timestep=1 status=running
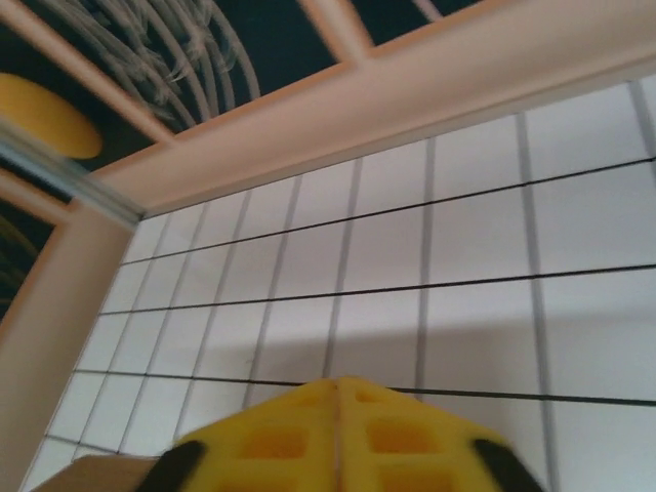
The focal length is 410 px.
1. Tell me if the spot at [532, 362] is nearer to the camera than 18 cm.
No
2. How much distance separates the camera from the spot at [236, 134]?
Around 60.5 cm.
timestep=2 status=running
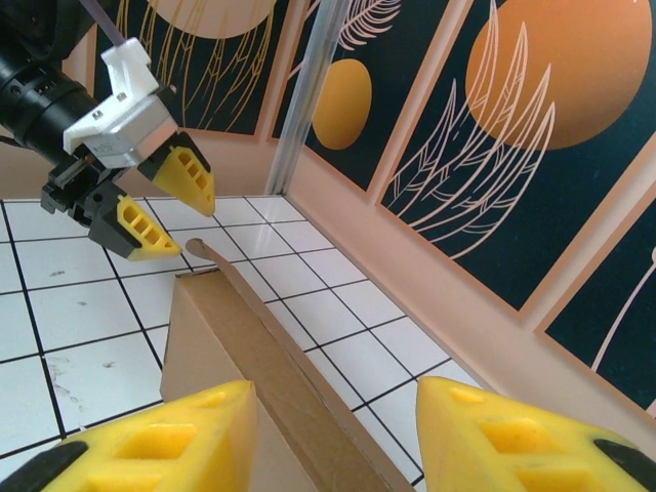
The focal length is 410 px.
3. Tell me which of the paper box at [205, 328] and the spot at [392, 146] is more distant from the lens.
The spot at [392, 146] is the more distant one.
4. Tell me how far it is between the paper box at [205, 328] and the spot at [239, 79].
I get 60.4 cm.
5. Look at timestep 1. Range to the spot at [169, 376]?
The camera is 53.9 cm from the spot at [169, 376].
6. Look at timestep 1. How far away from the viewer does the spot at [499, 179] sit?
Depth: 41.0 cm.
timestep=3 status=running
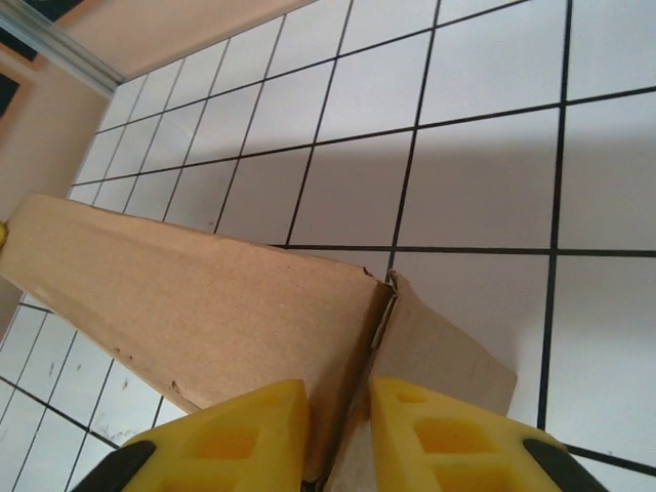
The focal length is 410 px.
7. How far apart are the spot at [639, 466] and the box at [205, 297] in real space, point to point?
Approximately 19.8 cm.
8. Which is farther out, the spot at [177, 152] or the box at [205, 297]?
The spot at [177, 152] sits farther back.
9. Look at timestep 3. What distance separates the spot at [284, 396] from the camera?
About 8.0 cm from the camera.
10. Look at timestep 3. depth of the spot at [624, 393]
About 18.8 cm from the camera.
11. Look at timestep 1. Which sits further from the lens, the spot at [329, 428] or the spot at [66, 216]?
The spot at [66, 216] is farther.
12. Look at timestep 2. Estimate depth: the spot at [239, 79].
The camera is 76.6 cm from the spot at [239, 79].
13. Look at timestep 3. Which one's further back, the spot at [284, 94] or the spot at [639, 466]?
The spot at [284, 94].
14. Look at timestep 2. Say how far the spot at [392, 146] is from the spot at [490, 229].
Roughly 23.6 cm in a straight line.
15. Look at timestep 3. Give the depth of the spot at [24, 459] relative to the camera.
Around 44.6 cm.
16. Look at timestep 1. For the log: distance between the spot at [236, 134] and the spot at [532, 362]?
My estimate is 49.0 cm.
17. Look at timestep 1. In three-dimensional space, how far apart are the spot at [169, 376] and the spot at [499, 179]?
Roughly 47.3 cm in a straight line.
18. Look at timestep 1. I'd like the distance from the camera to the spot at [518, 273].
35.5 cm or so.
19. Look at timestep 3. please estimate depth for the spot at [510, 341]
I'd say 22.2 cm.
